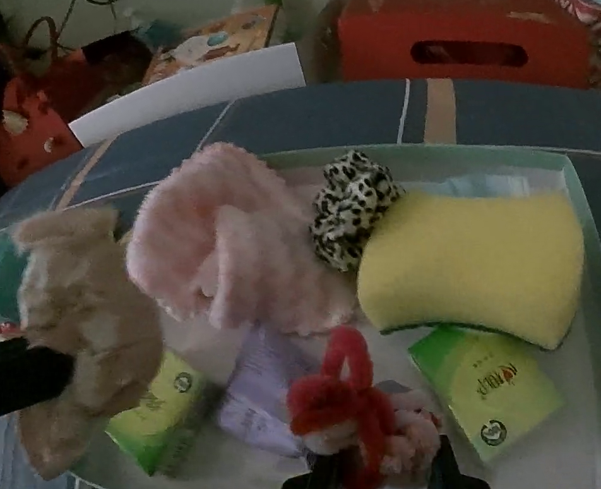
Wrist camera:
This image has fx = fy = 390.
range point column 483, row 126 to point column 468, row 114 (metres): 0.025
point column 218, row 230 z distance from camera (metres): 0.210
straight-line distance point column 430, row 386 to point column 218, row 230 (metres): 0.137
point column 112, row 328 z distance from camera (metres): 0.124
